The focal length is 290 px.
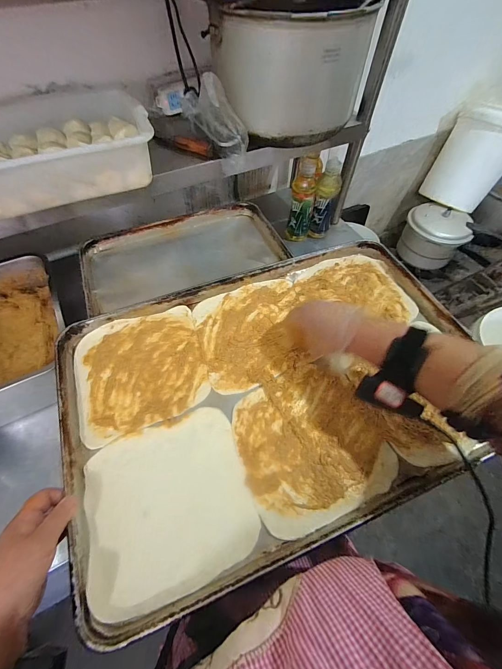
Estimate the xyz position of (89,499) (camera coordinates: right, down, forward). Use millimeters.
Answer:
(-197, 202, 345)

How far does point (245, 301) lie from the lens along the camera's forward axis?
0.52 m

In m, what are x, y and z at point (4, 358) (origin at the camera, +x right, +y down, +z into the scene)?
(-0.555, 0.055, 0.643)

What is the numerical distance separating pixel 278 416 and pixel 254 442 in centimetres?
4.9

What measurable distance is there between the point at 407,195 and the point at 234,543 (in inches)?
69.24

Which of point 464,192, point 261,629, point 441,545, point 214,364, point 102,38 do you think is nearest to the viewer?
point 261,629

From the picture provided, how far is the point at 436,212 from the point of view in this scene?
1.36 meters

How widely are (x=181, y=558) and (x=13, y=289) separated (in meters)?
0.73

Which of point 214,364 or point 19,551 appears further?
point 214,364

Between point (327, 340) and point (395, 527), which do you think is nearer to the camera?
point (327, 340)

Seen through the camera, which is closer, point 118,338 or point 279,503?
point 279,503

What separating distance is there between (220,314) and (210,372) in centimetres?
11.0

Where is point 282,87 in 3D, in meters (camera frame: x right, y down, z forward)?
(0.064, -0.511, 0.620)

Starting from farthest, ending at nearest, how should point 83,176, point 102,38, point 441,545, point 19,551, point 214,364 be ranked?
point 441,545 → point 102,38 → point 83,176 → point 214,364 → point 19,551

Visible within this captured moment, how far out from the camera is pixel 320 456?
0.38 meters

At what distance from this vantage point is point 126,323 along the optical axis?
0.49 metres

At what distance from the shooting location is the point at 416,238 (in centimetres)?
138.3

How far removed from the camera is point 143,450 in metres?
0.38

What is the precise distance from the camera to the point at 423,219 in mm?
1351

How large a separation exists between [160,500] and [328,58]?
0.75 metres

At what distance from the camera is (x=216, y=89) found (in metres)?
0.58

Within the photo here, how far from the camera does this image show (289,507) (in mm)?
345
